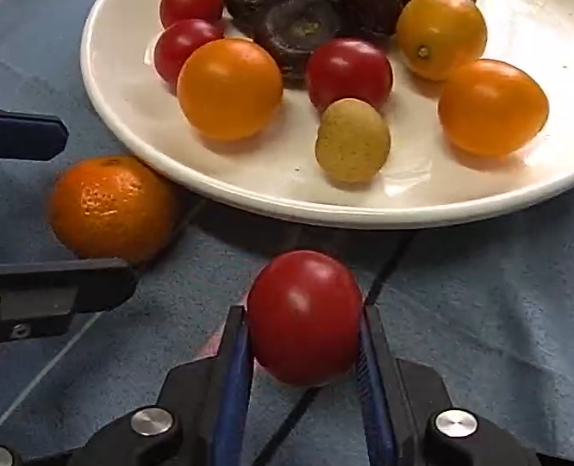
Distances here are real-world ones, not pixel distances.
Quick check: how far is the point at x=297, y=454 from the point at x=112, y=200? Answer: They're about 93 mm apart.
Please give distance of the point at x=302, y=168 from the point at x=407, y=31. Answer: roughly 69 mm
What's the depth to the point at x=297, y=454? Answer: About 140 mm.
